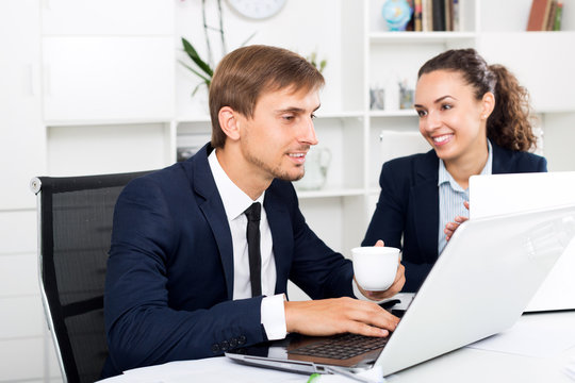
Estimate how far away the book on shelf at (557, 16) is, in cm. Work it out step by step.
Endpoints: (559, 1), (556, 31)
Actual span ≈ 16.9 cm
Span in pixels = sqrt((559 - 556)^2 + (31 - 1)^2) = 30 px
Focal length ≈ 650 px
Distance = focal length * actual span / span in pixels = 650 * 16.9 / 30 = 366.2 cm
